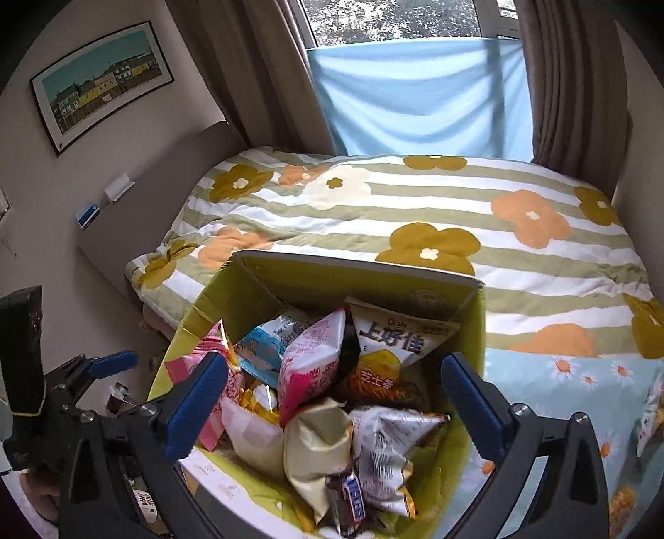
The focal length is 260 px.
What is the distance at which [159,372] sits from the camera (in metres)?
0.239

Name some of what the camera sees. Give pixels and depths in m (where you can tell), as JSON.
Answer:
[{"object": "blue packet", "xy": [259, 353], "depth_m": 0.280}, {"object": "cheese-puff bag", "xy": [392, 353], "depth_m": 0.223}, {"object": "yellow-green box", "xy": [361, 274], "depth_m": 0.255}, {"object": "pink-and-white snack bag", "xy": [309, 365], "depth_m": 0.208}, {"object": "chocolate bar", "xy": [351, 496], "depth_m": 0.151}, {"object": "daisy-print sheet", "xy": [581, 373]}]

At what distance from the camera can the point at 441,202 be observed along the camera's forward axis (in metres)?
0.757

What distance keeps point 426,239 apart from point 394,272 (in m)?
0.507

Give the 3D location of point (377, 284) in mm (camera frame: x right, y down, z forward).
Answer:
(46, -1, 255)

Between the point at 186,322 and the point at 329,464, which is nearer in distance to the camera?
the point at 329,464

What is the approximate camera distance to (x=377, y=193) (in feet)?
2.858

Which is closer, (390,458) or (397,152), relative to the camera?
(390,458)

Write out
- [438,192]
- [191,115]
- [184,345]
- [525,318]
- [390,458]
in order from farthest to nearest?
[191,115] → [438,192] → [525,318] → [184,345] → [390,458]

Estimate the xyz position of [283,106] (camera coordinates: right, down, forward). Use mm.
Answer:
(-271, -992, 1145)

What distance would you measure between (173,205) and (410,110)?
1276 millimetres

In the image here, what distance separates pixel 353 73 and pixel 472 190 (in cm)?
87.1

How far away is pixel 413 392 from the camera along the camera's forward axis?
0.227 meters

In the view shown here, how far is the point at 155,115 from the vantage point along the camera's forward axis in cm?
86.0

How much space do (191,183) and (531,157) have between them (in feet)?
5.594

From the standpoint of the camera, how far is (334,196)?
91.6 cm

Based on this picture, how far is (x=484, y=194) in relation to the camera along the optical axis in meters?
0.722

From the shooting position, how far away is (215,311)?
1.029 ft
